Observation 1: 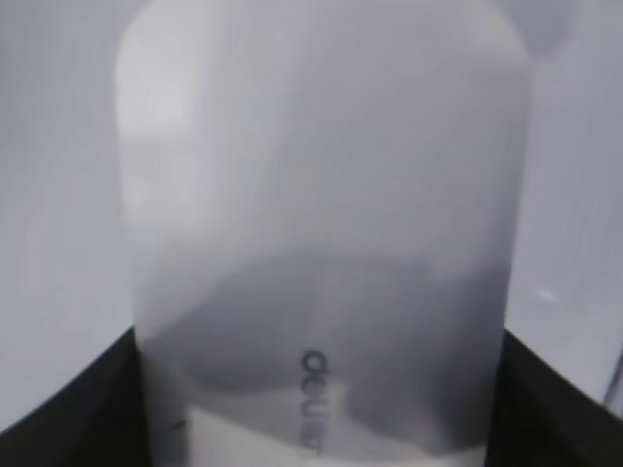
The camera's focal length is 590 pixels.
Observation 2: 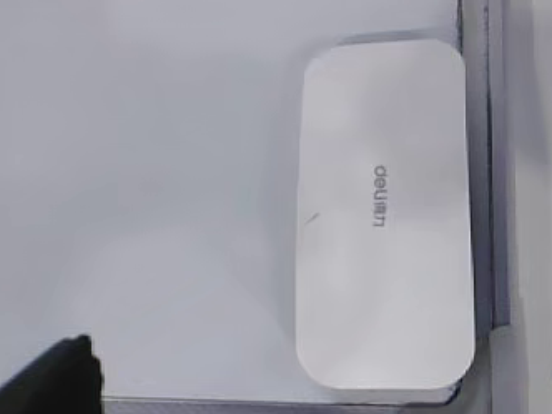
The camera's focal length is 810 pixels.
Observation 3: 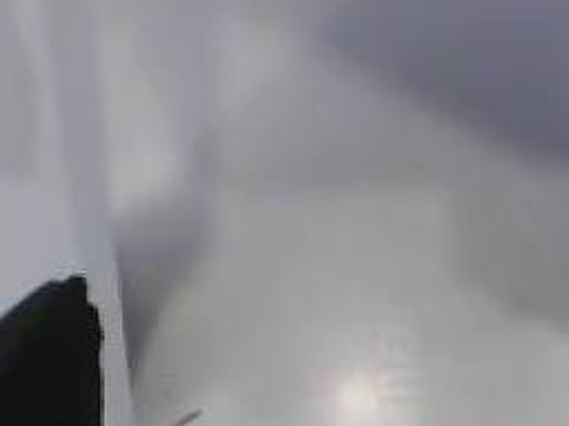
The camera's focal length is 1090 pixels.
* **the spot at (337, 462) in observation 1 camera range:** 111 mm
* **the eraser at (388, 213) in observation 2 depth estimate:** 314 mm
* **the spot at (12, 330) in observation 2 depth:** 334 mm
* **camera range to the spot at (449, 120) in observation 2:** 319 mm
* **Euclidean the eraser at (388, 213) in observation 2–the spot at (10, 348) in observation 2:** 158 mm
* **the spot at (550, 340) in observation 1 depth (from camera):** 230 mm
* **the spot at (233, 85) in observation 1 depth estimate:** 94 mm
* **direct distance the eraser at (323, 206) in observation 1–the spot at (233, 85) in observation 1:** 24 mm
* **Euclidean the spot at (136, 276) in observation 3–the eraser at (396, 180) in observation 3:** 31 mm
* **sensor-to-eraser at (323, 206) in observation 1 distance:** 97 mm
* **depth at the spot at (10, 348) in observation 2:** 331 mm
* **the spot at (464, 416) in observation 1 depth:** 108 mm
